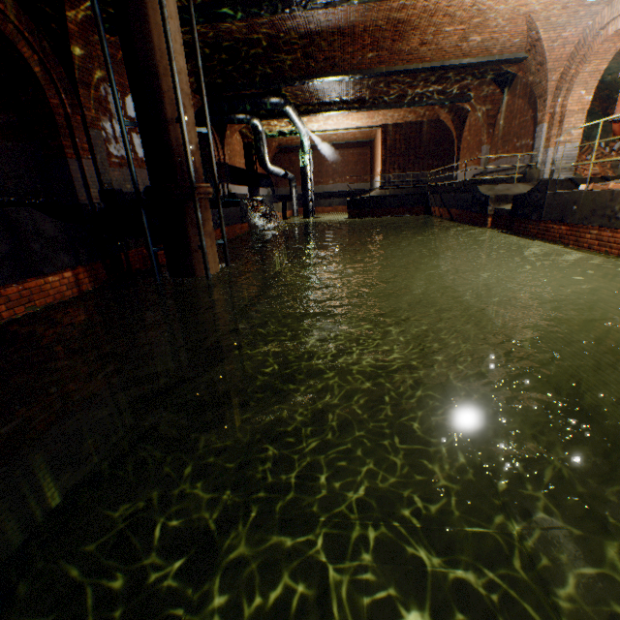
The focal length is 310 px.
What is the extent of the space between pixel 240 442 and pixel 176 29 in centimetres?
801

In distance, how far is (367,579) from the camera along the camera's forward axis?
15.4 ft

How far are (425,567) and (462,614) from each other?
0.64 meters

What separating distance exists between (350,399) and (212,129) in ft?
50.0

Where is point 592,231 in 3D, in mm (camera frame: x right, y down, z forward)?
(5875, -1643, 6449)

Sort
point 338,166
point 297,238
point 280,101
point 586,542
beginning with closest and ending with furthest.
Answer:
point 586,542
point 280,101
point 297,238
point 338,166

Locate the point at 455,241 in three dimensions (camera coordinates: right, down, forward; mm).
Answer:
(6853, -3210, 14570)

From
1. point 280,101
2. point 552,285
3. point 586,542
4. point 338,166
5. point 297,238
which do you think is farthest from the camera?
point 338,166

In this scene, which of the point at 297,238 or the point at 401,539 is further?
the point at 297,238

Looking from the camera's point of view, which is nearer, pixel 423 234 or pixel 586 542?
pixel 586 542

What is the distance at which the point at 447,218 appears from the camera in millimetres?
15758

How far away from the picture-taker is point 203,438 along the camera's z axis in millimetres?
7203

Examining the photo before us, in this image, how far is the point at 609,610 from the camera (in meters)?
3.99

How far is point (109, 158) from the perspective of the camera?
921 cm

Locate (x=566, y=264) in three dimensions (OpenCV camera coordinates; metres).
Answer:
(5.98, -1.05, 7.23)

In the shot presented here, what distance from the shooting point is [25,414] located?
4.54 m

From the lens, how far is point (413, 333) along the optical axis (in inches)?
493

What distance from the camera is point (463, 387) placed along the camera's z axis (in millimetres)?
8711

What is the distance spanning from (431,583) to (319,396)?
5043mm

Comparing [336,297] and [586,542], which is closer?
[586,542]

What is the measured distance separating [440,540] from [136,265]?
8.13 metres

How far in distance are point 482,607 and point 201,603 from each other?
13.0 feet

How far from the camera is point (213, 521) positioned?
17.9 ft
